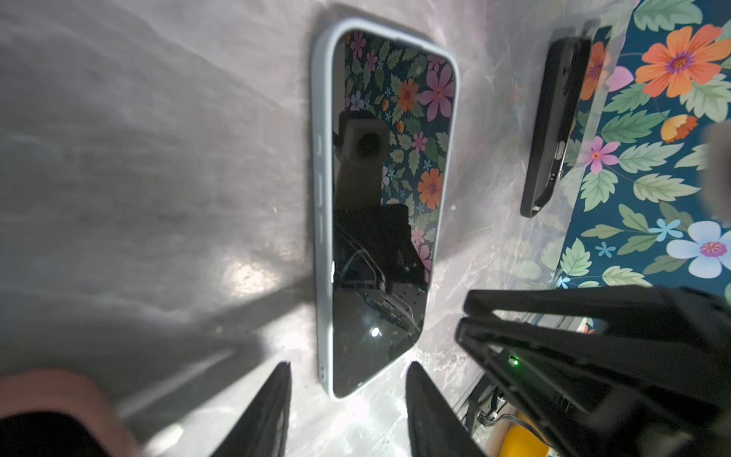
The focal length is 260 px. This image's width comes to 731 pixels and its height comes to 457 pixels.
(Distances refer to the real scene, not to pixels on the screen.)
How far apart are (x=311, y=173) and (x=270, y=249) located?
0.03 meters

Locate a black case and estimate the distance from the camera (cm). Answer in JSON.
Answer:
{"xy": [554, 118], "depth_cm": 24.4}

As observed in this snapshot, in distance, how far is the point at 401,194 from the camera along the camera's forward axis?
11.9 centimetres

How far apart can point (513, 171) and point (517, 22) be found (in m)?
0.11

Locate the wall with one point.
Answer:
(672,118)

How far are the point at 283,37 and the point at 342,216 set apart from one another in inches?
2.21

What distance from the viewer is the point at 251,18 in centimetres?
6.9

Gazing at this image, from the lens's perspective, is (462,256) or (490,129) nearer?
(490,129)

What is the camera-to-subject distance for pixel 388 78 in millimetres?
100

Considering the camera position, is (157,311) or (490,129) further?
(490,129)

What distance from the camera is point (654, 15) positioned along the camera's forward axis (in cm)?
39.8

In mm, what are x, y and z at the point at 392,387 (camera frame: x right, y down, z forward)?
(30, 103, 180)

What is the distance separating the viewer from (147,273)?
2.72 inches

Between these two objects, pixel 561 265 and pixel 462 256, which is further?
pixel 561 265

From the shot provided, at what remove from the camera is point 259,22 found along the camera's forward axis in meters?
0.07

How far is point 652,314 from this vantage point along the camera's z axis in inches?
4.43

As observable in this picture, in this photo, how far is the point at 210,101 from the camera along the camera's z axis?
0.225ft

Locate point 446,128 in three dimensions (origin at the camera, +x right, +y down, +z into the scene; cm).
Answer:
(4.7, -4.8, 12.6)
